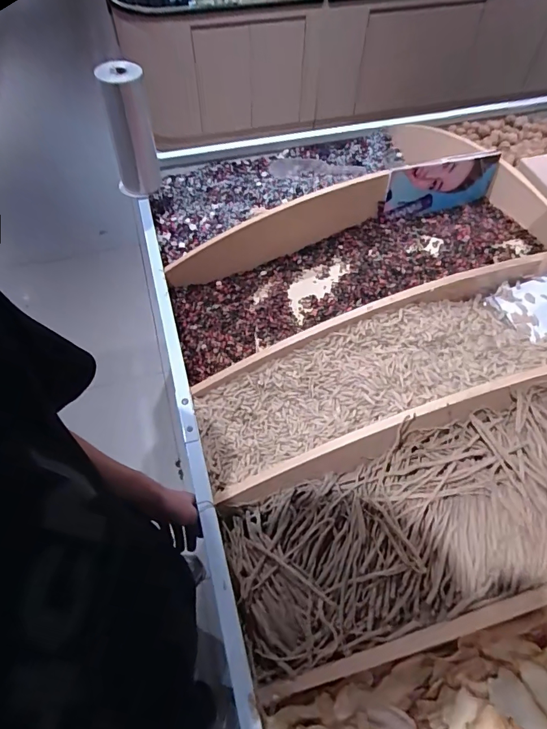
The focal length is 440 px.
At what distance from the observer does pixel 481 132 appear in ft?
4.556

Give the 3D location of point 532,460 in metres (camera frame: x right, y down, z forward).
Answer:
(0.359, 0.133, 0.613)

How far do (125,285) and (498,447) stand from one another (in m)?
1.753

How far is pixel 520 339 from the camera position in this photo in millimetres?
705

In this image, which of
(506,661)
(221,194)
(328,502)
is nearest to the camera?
(506,661)

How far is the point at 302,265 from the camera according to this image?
967mm

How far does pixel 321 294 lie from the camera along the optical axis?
0.918 meters

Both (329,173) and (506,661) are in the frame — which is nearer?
(506,661)

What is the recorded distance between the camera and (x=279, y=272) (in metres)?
0.975

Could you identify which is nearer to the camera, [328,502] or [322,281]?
[328,502]

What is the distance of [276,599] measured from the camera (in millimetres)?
632

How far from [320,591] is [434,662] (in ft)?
0.516

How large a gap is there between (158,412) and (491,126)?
1531 mm

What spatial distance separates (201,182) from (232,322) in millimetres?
502

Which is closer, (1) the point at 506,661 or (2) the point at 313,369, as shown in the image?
(1) the point at 506,661

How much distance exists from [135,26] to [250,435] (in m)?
2.414

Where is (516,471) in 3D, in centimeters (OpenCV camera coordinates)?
(33.5, 14.7, 60.9)

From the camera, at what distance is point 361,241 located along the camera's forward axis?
947 millimetres

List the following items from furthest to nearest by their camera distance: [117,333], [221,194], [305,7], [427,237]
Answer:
1. [305,7]
2. [117,333]
3. [221,194]
4. [427,237]

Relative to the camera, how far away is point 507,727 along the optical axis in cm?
50.4

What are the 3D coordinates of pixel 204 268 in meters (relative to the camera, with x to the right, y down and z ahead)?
(-0.154, -0.216, 0.989)

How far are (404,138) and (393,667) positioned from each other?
119.2cm

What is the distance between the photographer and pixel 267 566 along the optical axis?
25.68 inches
